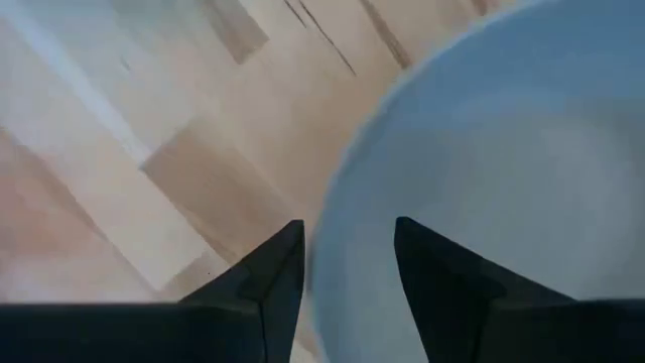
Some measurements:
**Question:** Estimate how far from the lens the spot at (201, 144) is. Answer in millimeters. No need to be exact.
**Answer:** 151mm.

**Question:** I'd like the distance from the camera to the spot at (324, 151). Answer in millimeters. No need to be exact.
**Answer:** 152mm.

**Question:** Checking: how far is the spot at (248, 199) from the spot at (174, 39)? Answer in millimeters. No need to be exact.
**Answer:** 77mm.

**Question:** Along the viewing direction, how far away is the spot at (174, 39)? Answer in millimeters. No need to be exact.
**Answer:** 142mm.

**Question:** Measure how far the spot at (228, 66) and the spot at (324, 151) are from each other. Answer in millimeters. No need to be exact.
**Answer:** 57mm.

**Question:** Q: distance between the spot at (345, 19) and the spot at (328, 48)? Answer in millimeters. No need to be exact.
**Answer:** 14mm.

